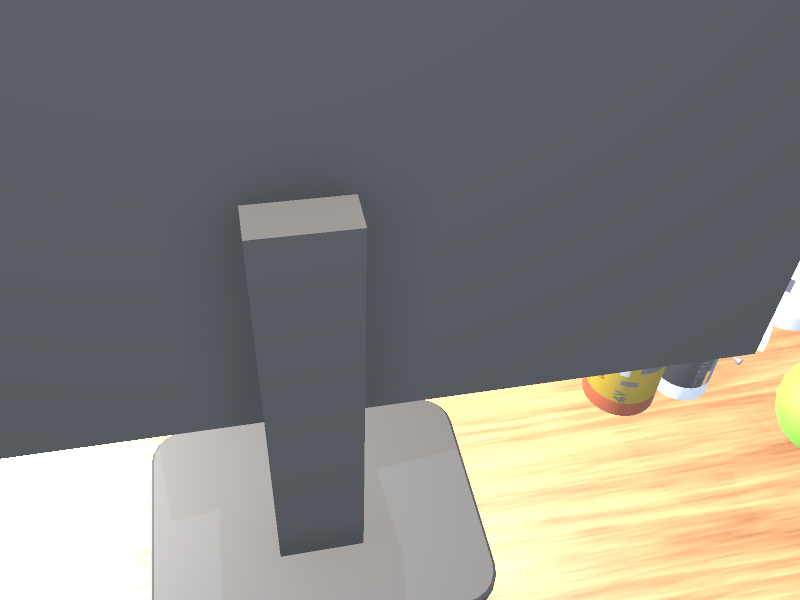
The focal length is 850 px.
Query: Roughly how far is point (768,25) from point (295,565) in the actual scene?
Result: It's about 41.3 cm.
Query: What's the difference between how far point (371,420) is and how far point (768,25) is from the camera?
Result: 26.1 cm, approximately.
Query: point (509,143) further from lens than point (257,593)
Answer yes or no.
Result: No
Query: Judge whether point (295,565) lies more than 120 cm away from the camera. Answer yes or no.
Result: No
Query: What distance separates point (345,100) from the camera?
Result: Point (345,100) sits about 36.3 cm away.
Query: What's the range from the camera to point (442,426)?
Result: Roughly 63.9 cm.
